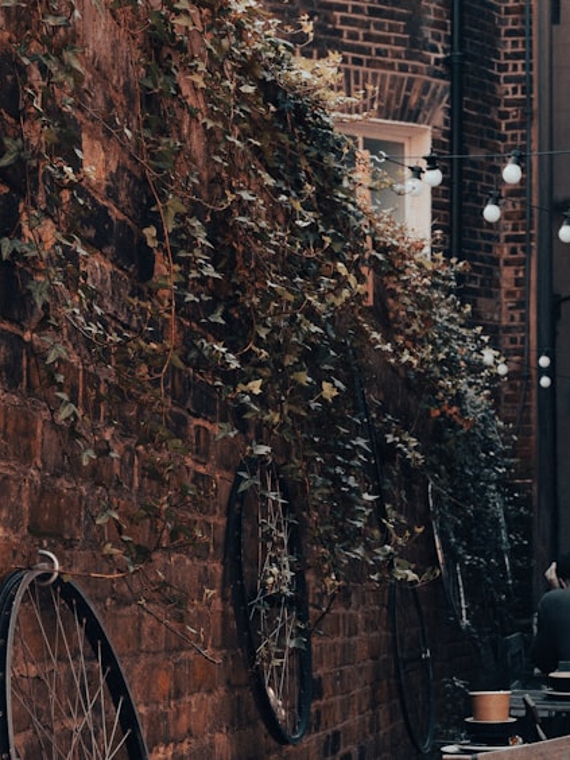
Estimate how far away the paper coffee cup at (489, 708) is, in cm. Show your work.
Edge pixels: (470, 706), (510, 706)
Real span ≈ 15.7 cm
Span in the image = 510 - 470 = 40 px
Focal length ≈ 1720 px
Distance from the camera = focal length * real span / span in the image = 1720 * 15.7 / 40 = 675.1 cm
